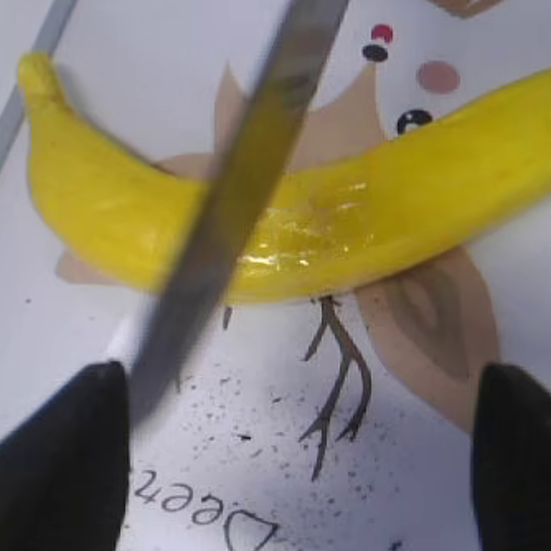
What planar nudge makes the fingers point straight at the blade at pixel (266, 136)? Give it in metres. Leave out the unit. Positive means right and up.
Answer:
[-0.009, +0.006]
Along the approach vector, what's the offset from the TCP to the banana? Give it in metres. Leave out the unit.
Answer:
0.098
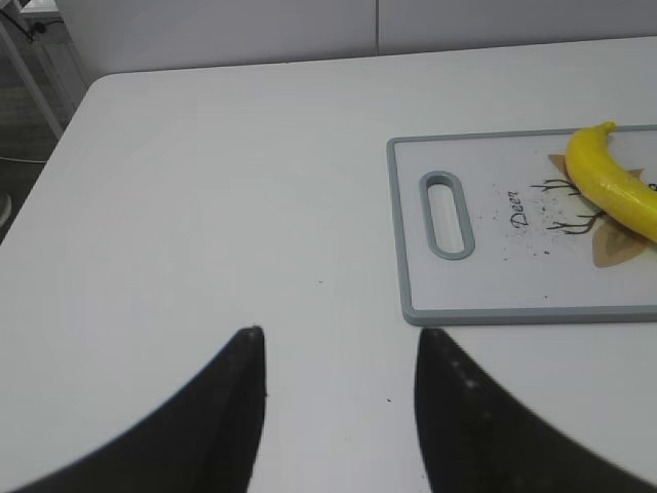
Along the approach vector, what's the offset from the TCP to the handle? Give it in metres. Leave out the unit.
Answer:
0.384
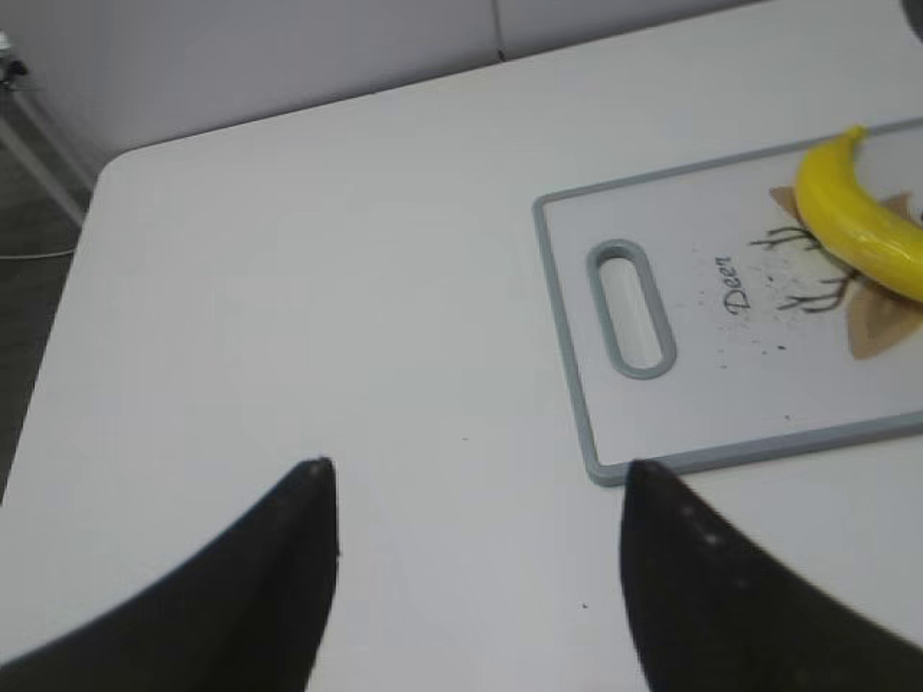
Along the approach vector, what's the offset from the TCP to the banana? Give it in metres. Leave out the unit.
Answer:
0.305
